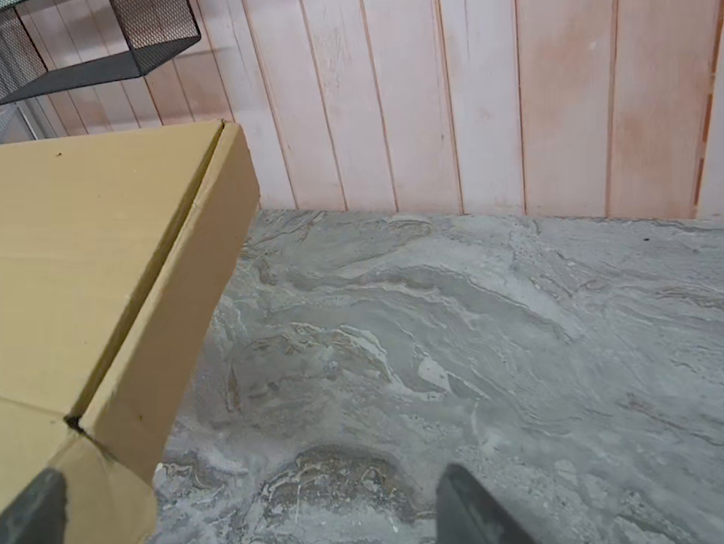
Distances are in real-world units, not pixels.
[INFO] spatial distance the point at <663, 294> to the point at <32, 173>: 492 mm
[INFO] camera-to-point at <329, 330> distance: 511 mm
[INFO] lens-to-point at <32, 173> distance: 266 mm
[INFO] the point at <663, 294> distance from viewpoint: 474 mm
